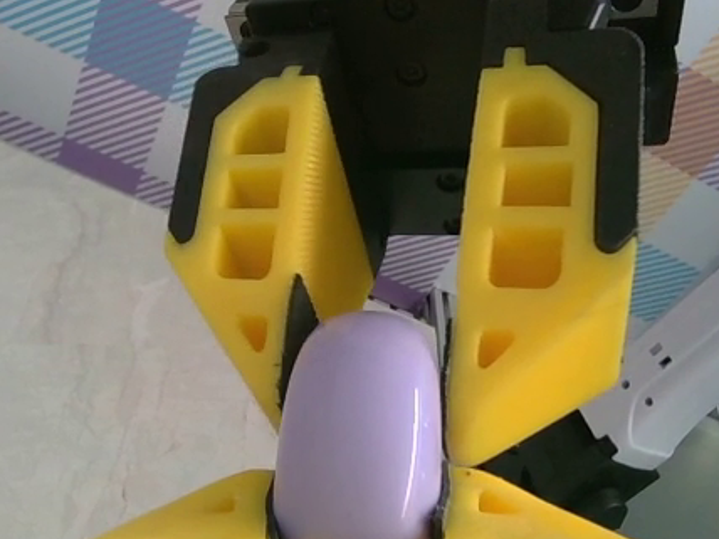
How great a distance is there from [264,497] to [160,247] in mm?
557

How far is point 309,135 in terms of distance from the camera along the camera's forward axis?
0.382 ft

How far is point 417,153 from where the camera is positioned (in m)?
0.16

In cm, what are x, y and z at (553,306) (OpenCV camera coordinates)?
(2.8, 0.5, 9.4)

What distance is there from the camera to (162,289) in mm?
567

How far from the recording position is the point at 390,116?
0.498 ft

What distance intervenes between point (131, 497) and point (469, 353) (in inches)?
14.86

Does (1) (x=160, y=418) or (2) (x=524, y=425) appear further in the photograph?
(1) (x=160, y=418)

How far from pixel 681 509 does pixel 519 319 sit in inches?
27.48

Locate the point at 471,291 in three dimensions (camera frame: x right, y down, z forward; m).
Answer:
(0.016, 0.003, 0.098)

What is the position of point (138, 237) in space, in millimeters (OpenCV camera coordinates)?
(-203, -29, 603)

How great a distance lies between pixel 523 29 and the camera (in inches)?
4.45

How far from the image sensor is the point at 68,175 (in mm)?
621

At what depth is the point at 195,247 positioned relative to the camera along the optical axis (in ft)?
0.37

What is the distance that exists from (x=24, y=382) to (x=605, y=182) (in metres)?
0.44

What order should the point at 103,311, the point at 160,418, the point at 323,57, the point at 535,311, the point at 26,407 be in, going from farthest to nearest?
the point at 103,311 → the point at 160,418 → the point at 26,407 → the point at 323,57 → the point at 535,311

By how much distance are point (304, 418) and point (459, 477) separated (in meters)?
0.02

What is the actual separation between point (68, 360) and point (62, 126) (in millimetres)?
323

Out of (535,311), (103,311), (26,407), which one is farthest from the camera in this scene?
(103,311)

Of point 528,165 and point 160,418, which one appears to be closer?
point 528,165

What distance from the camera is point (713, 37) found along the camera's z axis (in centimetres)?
61.1

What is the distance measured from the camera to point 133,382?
1.573 ft

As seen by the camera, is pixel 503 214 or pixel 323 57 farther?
pixel 323 57
